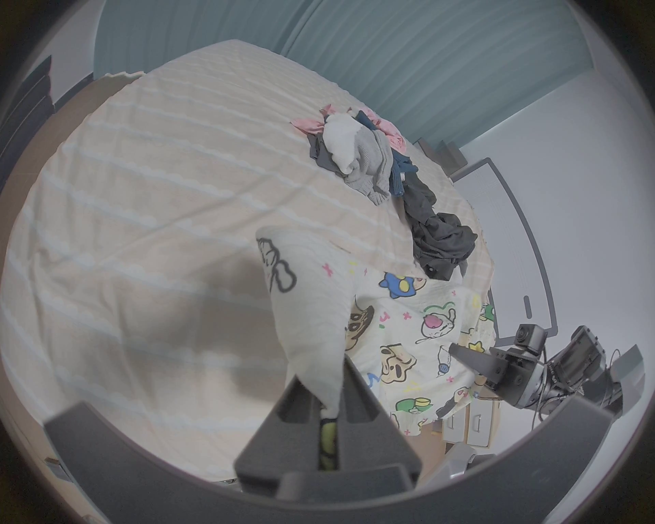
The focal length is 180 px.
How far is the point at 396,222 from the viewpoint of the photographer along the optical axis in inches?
19.37

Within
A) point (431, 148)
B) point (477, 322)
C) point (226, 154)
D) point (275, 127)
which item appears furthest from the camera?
point (431, 148)

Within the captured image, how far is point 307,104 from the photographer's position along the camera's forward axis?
470mm

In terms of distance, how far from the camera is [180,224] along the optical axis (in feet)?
0.62

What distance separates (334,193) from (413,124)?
5.043 ft

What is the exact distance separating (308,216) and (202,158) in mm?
213

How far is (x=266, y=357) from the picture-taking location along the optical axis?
20.0 centimetres

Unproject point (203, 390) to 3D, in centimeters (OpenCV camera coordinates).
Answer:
(-13.0, 13.5, 13.7)

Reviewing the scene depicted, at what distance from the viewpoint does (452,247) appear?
0.42 meters

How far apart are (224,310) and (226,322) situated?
0.55 inches

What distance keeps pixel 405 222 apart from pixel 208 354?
0.56 metres

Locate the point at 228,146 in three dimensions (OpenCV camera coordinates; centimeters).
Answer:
(-18.2, -21.3, 26.5)

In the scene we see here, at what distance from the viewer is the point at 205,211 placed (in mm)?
214

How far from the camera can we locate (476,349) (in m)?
0.14

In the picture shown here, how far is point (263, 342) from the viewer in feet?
0.67

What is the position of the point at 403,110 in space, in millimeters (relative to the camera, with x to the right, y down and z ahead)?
(618, -1229, 1080)

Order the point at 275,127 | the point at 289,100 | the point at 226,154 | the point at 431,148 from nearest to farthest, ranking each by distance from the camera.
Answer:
the point at 226,154
the point at 275,127
the point at 289,100
the point at 431,148

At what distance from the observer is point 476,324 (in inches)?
6.20

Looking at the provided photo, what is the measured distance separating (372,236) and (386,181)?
0.531 feet

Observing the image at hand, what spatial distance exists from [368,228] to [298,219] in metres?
0.18

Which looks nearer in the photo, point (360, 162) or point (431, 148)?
point (360, 162)

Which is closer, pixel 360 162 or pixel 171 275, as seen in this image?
pixel 171 275

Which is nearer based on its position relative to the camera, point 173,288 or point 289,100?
point 173,288
